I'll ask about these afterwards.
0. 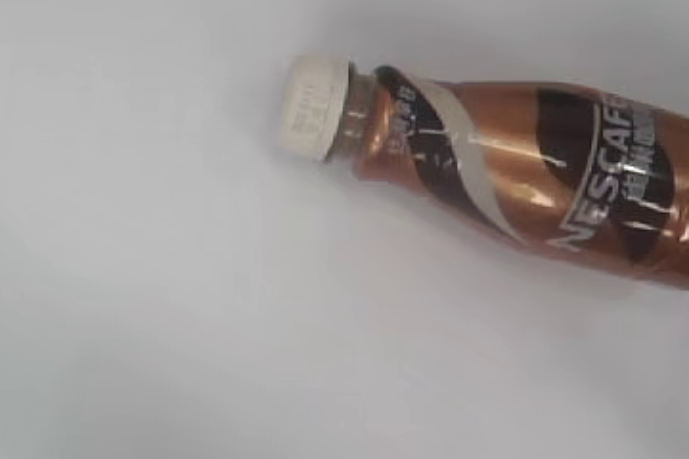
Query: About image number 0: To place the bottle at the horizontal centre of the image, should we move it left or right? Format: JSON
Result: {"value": "left"}
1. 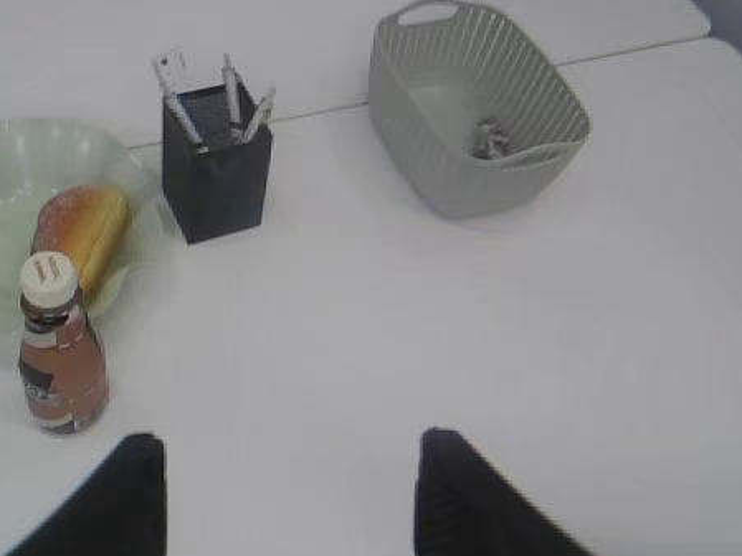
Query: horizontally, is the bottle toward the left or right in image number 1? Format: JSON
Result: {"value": "left"}
